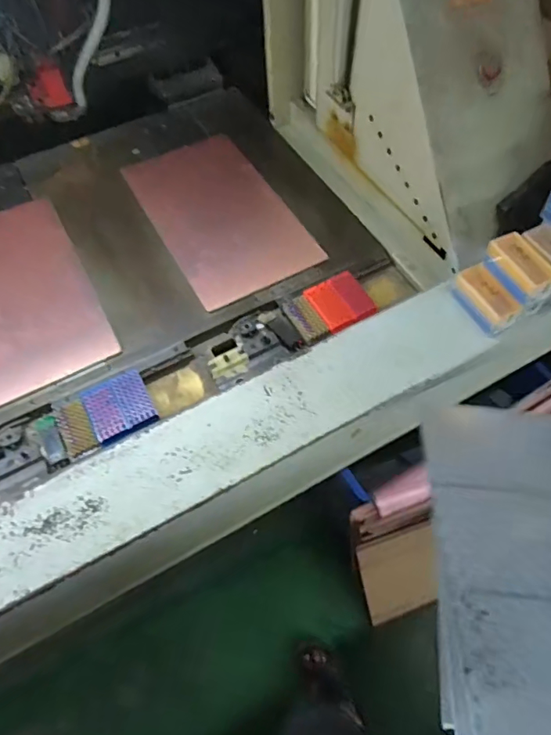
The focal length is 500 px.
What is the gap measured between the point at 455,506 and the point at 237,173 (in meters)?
0.959

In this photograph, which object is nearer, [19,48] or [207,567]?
[19,48]

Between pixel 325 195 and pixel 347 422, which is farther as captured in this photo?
pixel 325 195

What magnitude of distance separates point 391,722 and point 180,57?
6.150ft

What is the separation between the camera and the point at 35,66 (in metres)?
1.108

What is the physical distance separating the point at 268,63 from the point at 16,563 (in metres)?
1.173

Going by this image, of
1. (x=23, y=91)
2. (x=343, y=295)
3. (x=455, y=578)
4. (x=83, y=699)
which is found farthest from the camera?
(x=83, y=699)

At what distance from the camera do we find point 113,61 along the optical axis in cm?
131.5

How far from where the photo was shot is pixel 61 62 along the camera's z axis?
1.136 meters

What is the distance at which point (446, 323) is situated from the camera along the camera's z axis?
2.969 ft

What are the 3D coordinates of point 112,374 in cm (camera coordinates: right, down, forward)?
(-30.7, 1.4, 95.2)

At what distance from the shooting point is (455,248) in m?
0.970

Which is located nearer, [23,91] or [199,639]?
[23,91]

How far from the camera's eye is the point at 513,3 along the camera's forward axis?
2.948ft

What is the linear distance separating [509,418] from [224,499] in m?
0.572

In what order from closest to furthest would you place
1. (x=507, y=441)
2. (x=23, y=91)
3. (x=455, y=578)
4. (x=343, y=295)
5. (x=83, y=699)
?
(x=455, y=578), (x=507, y=441), (x=343, y=295), (x=23, y=91), (x=83, y=699)

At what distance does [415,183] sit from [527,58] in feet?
0.945

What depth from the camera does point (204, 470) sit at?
2.608ft

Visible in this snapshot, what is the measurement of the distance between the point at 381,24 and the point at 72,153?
2.703ft

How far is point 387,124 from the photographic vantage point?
101.1 cm

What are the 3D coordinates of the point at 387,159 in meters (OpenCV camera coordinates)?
(0.235, -0.435, 1.043)

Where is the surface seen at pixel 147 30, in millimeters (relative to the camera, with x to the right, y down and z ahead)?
(-334, -882, 1332)

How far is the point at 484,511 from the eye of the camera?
65.2 centimetres
